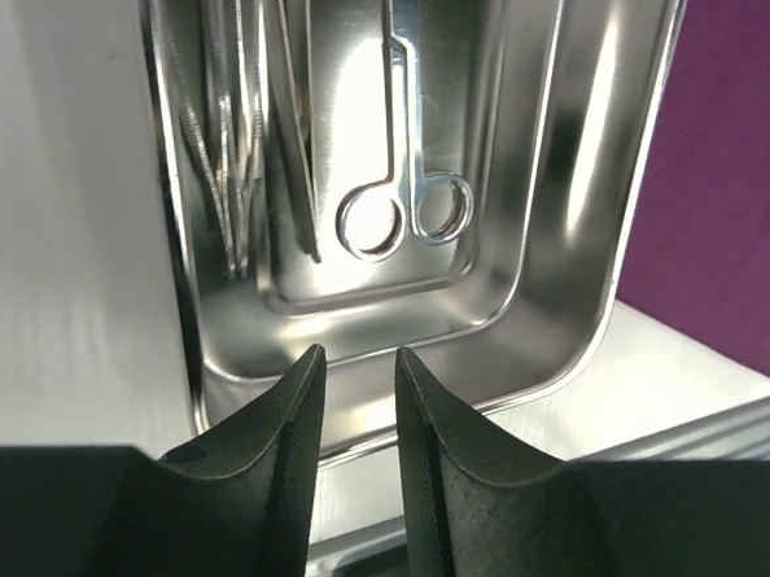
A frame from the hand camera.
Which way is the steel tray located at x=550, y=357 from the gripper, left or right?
Right

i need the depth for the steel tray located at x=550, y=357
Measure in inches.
8.0 inches

